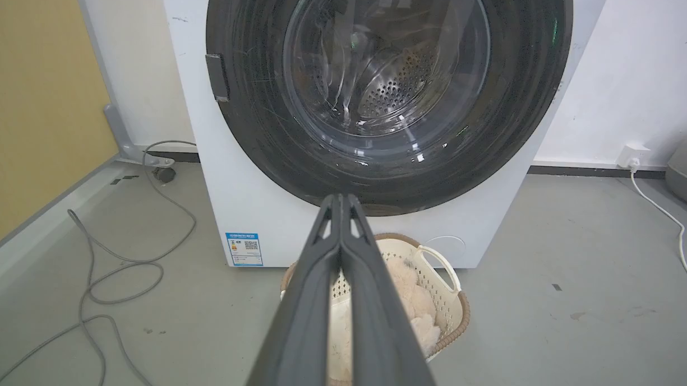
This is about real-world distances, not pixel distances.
What's the spatial distance between the point at (443, 147) and the point at (470, 202)?
6.4 inches
Let me know the depth of the point at (49, 160).
29.1 inches
Depth of the point at (470, 202) from the viewer?
22.6 inches
Of the point at (547, 240) and the point at (443, 147), which lies nearer to the camera?
the point at (443, 147)
